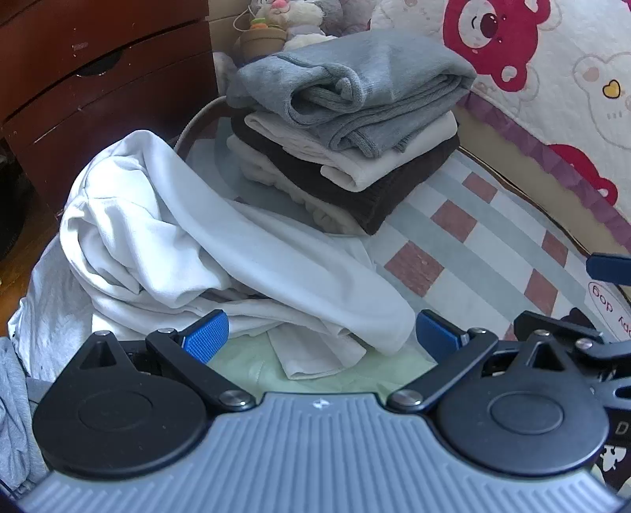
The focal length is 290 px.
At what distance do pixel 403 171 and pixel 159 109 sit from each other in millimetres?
373

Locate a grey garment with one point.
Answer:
(16,402)

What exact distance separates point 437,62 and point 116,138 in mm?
461

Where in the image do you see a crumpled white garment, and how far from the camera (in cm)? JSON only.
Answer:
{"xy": [189, 251], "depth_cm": 26.7}

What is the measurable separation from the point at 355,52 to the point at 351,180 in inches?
6.09

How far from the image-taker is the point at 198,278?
261mm

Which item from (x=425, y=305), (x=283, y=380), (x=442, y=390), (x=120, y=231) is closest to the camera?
(x=442, y=390)

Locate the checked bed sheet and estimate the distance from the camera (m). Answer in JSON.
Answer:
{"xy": [465, 251], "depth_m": 0.429}

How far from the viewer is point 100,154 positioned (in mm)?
282

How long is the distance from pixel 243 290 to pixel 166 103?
1.036 feet

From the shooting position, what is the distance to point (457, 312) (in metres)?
0.371

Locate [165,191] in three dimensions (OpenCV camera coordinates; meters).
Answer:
(-0.167, -0.064, 0.282)

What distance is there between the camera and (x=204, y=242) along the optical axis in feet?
0.882

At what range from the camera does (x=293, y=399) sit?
64 millimetres

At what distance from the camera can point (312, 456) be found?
0.046 meters

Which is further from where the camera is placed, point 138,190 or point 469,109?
point 469,109

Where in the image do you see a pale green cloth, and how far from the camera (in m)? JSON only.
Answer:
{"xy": [252, 367], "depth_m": 0.301}

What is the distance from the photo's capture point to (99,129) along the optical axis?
312 millimetres

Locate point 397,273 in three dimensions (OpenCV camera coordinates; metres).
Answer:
(0.108, 0.032, 0.402)

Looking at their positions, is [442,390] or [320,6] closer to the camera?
[442,390]

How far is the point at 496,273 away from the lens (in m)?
0.409
